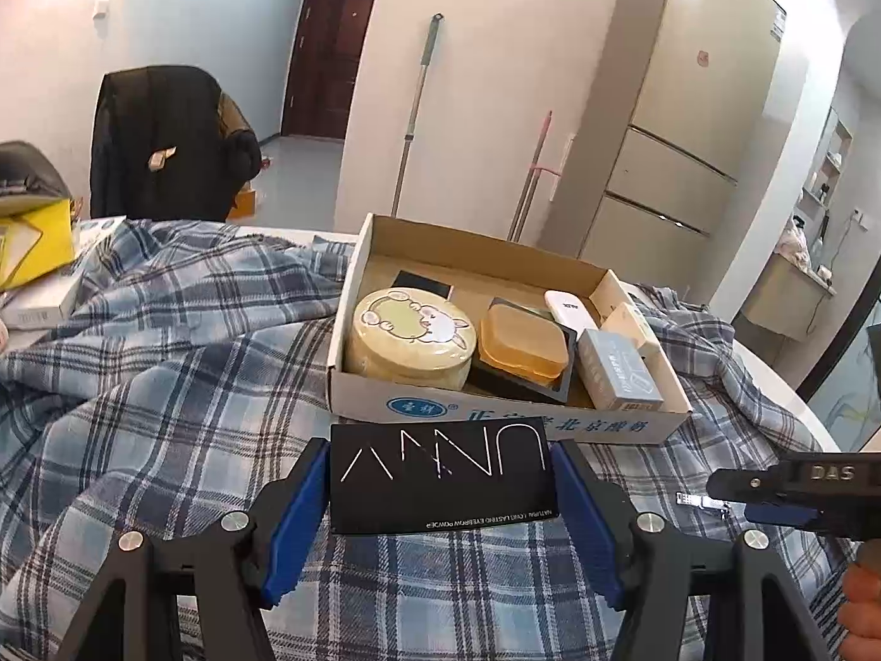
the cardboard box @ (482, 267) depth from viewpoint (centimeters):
35
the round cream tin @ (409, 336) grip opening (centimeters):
7
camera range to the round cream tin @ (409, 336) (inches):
8
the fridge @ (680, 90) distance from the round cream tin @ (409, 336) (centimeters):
131
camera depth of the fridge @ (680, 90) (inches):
35
